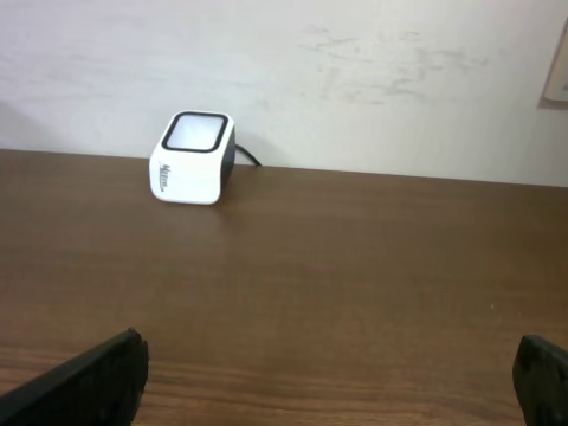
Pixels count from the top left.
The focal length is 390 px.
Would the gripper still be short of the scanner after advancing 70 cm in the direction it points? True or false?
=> false
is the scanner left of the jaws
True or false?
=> true
